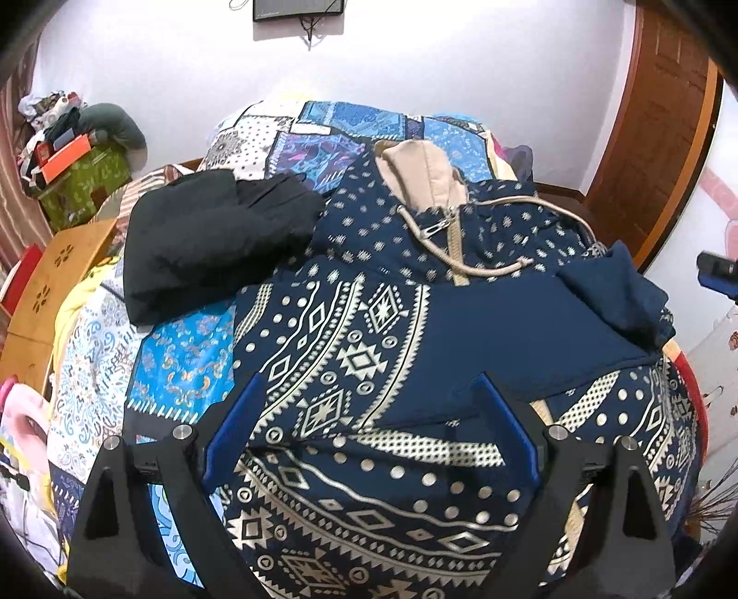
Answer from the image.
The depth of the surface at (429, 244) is 27.1 centimetres.
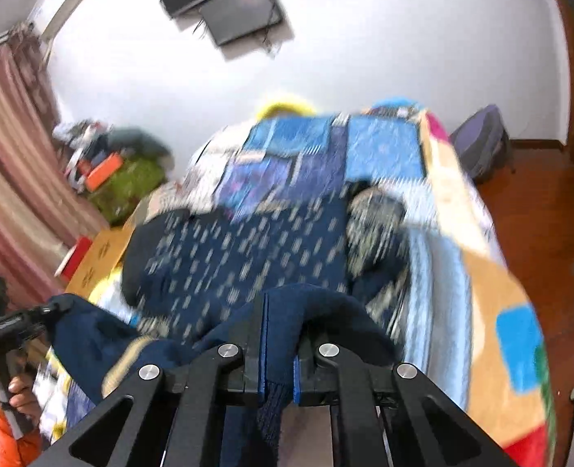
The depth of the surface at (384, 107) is 64.1 centimetres.
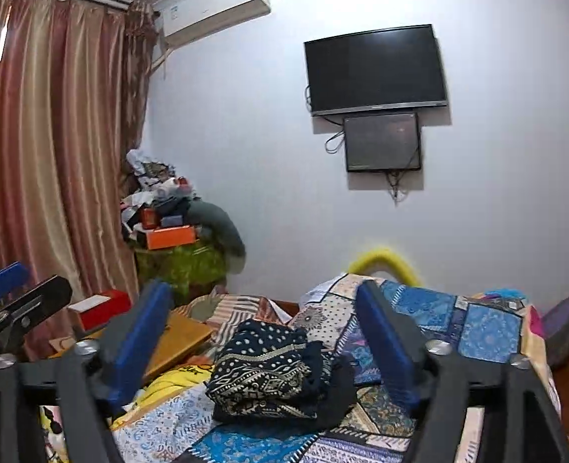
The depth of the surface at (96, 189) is 163.7 centimetres.
